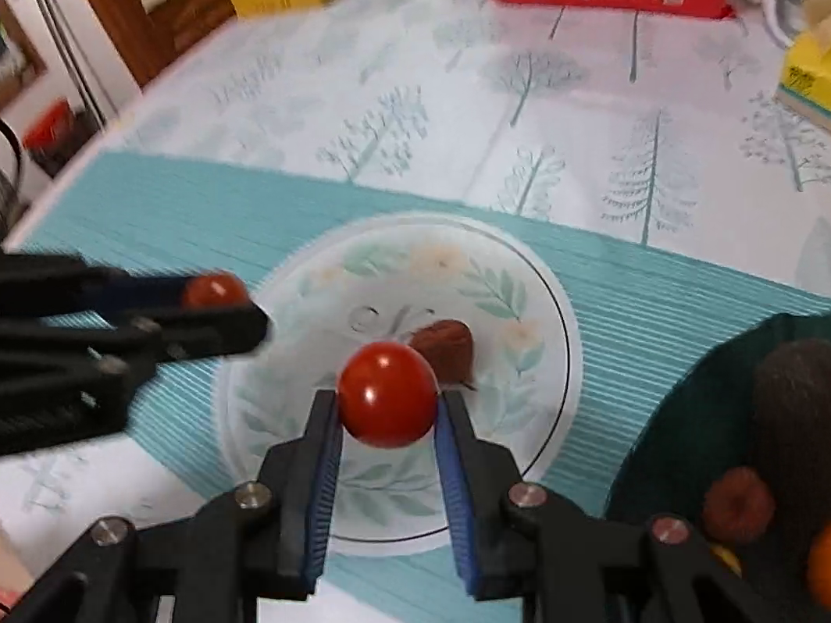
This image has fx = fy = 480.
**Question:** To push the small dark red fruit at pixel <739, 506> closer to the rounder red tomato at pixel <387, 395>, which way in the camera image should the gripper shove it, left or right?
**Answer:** left

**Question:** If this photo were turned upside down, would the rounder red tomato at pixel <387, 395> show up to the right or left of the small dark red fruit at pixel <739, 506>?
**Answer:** right

